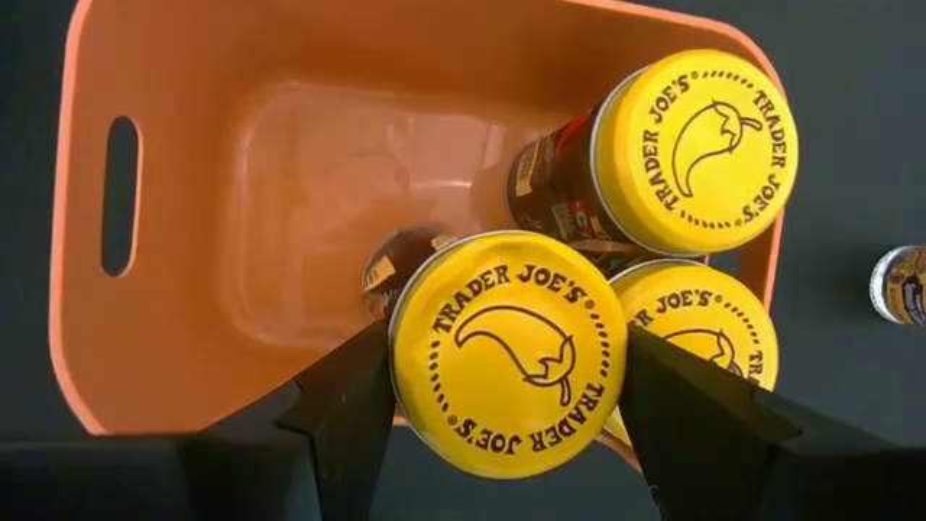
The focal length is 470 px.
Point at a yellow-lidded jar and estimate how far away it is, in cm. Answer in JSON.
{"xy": [686, 301], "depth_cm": 10.9}
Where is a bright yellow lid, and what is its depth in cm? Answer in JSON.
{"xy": [510, 349], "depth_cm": 9.1}
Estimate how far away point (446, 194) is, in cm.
20.8
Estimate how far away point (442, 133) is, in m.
0.206
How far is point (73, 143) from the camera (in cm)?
11.8
